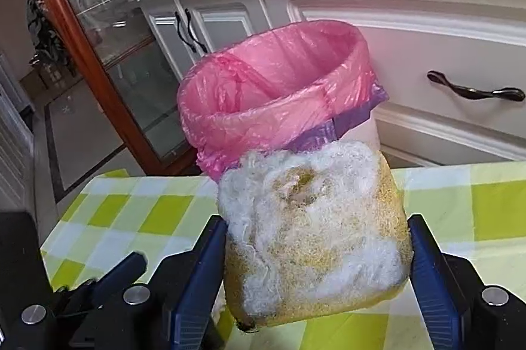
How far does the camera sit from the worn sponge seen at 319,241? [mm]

106 mm.

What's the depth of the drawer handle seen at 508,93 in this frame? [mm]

367 mm.

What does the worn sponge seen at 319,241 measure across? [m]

0.056 m.

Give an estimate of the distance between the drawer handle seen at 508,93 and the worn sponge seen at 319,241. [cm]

34.4 cm.

